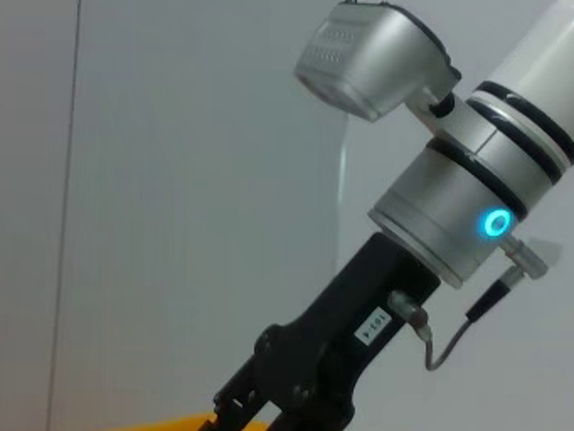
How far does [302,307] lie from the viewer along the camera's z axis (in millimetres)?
973

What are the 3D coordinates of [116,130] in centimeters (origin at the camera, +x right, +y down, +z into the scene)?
(-12.0, -6.1, 72.3)

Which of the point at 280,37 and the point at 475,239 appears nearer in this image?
the point at 475,239

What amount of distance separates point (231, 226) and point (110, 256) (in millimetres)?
161

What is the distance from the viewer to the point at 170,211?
78.4 centimetres

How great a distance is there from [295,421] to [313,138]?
0.499 metres

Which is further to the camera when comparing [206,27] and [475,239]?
[206,27]

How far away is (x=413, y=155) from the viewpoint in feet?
3.283

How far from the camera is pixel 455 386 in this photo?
3.196ft

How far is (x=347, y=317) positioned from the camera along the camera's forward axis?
48.8 cm

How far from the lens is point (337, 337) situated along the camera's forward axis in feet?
1.606

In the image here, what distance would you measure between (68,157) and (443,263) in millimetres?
298

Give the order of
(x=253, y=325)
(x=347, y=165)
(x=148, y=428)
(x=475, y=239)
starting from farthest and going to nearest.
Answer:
(x=347, y=165), (x=253, y=325), (x=148, y=428), (x=475, y=239)

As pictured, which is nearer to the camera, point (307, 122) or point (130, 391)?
point (130, 391)

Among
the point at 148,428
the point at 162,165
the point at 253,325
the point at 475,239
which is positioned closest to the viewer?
the point at 475,239

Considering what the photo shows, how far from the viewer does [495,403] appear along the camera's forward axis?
37.73 inches

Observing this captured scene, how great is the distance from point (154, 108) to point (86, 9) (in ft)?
0.323

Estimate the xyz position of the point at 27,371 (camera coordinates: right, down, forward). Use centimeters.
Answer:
(-16.9, 10.2, 65.4)

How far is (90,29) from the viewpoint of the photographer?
69.4cm

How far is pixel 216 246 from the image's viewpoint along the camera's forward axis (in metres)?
0.841

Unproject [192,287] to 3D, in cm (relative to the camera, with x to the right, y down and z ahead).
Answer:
(-7.5, 5.7, 81.4)

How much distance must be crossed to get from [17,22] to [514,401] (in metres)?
0.569

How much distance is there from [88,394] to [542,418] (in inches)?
17.26
